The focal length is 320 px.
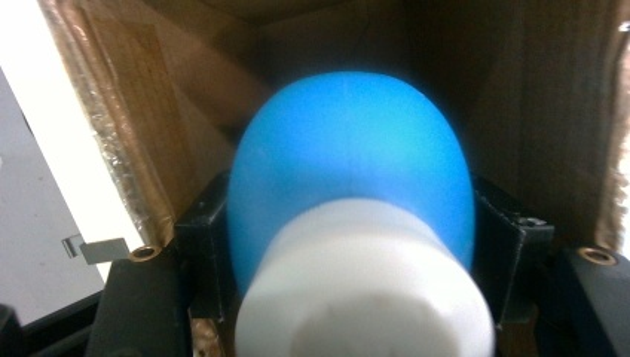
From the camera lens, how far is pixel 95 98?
61 millimetres

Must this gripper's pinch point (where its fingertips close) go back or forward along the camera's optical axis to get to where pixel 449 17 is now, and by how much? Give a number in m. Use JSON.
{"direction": "forward", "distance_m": 0.019}

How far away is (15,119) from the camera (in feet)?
2.993

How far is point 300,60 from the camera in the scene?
0.682 feet

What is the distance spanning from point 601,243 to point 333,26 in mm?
182

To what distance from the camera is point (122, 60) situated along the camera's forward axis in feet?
0.222

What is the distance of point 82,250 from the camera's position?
0.959 feet

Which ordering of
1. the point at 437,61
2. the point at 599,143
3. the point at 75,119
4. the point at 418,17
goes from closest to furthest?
the point at 599,143, the point at 437,61, the point at 418,17, the point at 75,119

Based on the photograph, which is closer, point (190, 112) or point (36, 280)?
point (190, 112)

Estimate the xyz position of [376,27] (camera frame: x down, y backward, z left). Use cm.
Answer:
(-9.4, -19.9, -3.8)

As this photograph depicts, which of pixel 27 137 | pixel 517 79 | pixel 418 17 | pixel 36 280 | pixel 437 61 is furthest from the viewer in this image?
pixel 36 280

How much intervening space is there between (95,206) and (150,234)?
260 millimetres

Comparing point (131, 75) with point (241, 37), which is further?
point (241, 37)

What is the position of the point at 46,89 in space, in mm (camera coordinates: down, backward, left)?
(-68, -244, 205)

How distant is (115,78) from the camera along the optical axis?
0.064 m

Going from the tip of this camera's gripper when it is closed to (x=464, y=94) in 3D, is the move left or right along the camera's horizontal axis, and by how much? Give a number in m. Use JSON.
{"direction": "right", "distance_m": 0.049}

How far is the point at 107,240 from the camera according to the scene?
28.4 cm

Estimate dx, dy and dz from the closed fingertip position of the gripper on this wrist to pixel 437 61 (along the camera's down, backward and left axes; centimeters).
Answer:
(-6.3, -4.0, -4.9)

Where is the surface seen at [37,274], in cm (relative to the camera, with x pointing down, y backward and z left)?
(32.1, -107.5, 93.2)

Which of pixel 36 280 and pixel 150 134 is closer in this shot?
pixel 150 134

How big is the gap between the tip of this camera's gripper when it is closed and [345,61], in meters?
0.125

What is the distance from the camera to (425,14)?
0.162 m

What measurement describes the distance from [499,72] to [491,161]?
27 millimetres

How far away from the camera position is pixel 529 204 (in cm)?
8.0

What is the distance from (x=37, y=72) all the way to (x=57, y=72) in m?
0.016
